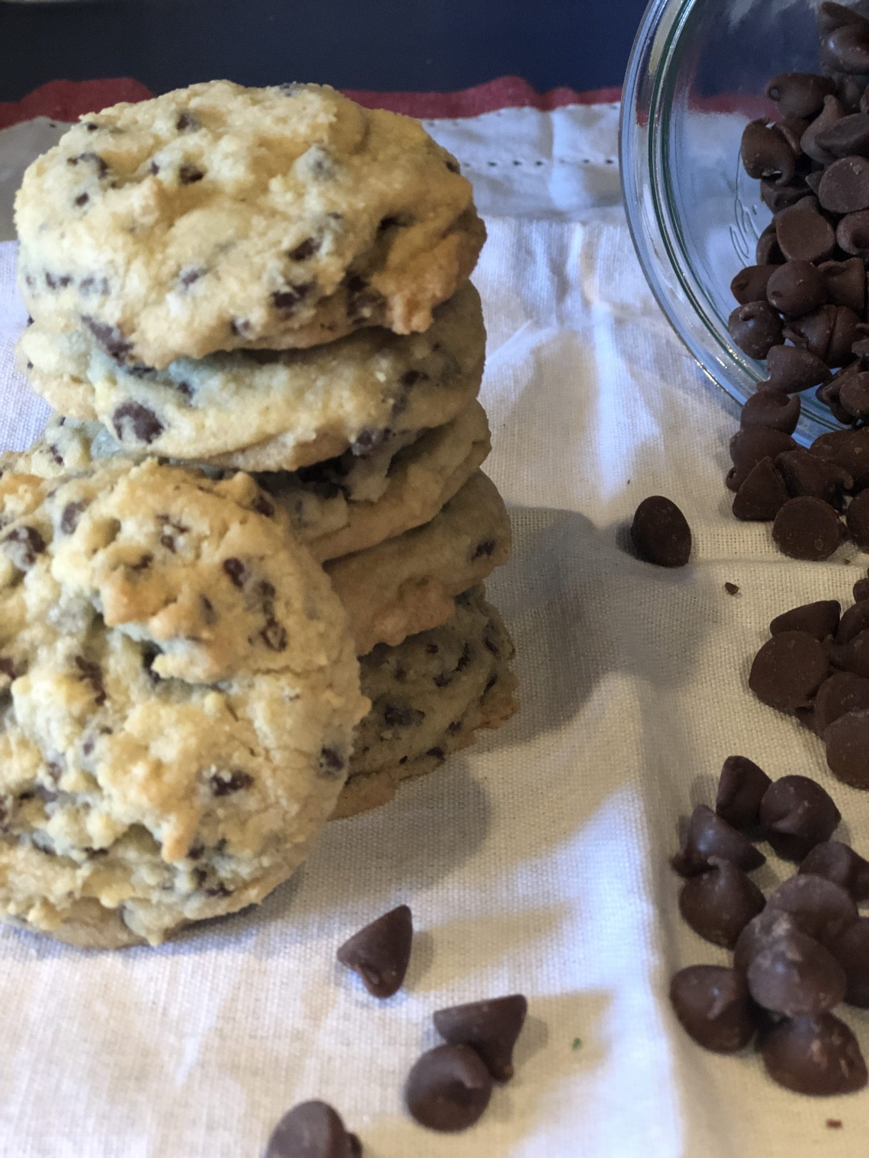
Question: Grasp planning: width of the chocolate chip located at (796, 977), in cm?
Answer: 1.3 centimetres

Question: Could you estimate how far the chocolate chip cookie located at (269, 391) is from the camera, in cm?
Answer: 21.2 centimetres

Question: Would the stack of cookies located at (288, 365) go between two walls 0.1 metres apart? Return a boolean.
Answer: true

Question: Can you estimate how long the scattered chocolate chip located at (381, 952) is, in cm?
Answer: 1.2 centimetres

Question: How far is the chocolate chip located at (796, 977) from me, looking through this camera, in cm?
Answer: 21.3 centimetres

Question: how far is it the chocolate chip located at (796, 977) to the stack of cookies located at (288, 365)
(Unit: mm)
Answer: 102 millimetres

